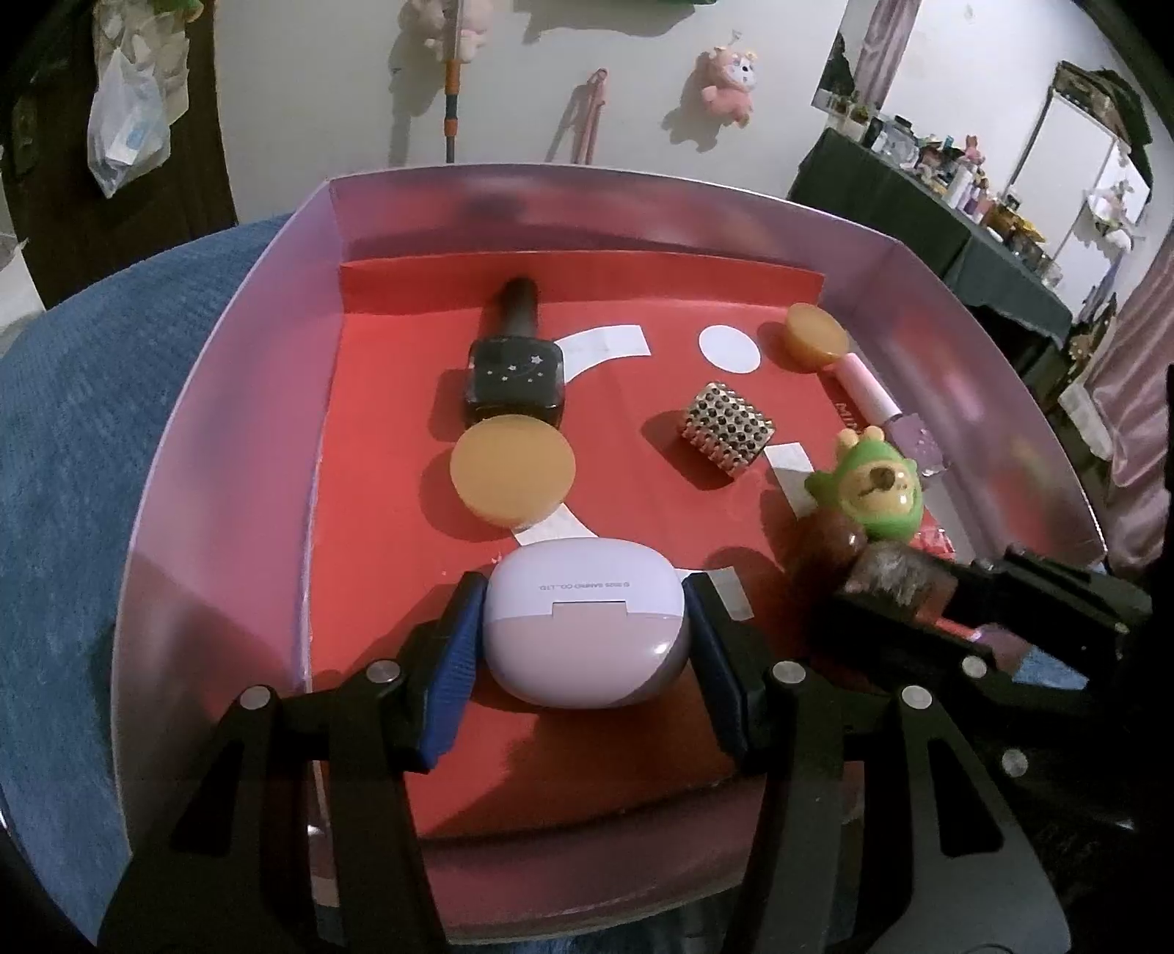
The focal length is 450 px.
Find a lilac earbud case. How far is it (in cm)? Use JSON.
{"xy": [585, 622], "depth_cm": 9.7}
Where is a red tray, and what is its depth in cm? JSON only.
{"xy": [382, 441], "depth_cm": 14.9}
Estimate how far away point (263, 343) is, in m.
0.106
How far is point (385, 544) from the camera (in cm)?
12.9
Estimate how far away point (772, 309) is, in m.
0.228
